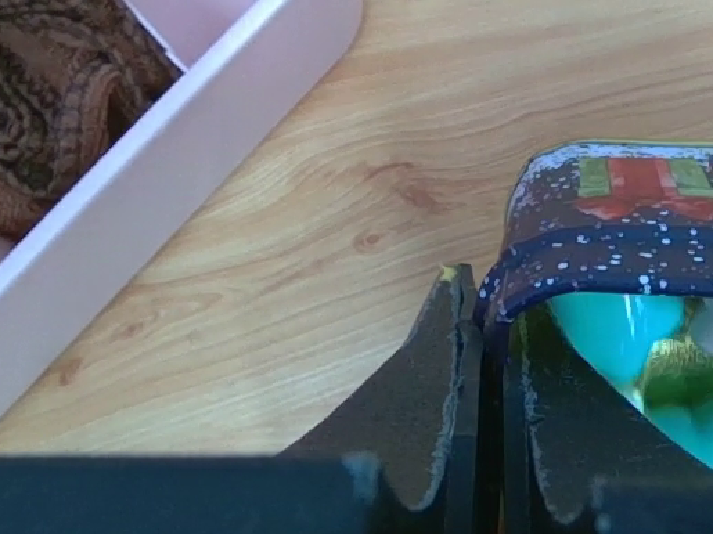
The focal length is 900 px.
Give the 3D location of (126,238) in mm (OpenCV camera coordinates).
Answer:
(-58, -8, 243)

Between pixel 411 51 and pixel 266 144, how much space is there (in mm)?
53

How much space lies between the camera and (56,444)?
28.6 centimetres

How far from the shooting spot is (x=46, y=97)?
0.218m

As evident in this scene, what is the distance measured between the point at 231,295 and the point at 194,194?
36 mm

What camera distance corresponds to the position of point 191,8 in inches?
11.17

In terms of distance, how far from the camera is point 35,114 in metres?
0.216

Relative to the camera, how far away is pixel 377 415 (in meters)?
0.088

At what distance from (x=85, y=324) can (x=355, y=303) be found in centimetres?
7.7

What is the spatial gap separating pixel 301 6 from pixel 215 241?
97mm

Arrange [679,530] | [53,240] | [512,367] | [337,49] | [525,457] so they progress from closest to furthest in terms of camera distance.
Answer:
[679,530] < [525,457] < [512,367] < [53,240] < [337,49]

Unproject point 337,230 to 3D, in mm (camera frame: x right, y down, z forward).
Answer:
(-5, -12, 276)

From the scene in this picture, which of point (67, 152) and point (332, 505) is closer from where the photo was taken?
point (332, 505)

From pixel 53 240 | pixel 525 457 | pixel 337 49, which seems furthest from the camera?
pixel 337 49

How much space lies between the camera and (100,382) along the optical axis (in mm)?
285

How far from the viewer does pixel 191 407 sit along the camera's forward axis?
0.919ft

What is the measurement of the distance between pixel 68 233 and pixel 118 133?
0.087ft

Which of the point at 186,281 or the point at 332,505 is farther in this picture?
the point at 186,281

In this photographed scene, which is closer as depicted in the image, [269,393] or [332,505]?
[332,505]

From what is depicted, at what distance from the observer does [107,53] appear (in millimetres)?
210

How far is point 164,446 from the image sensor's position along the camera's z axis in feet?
0.922

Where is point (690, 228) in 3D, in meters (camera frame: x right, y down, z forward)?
(0.037, -0.004, 0.096)

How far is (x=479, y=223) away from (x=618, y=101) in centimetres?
5.7
